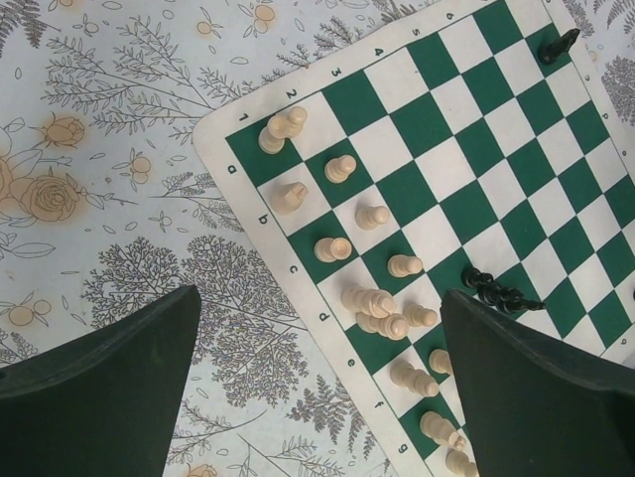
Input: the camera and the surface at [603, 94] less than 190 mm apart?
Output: no
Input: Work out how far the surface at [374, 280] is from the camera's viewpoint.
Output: 29.4 cm
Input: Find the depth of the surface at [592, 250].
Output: 35.2 cm
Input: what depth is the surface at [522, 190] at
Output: 33.5 cm
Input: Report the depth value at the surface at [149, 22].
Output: 26.5 cm
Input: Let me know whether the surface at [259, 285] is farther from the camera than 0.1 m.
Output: yes
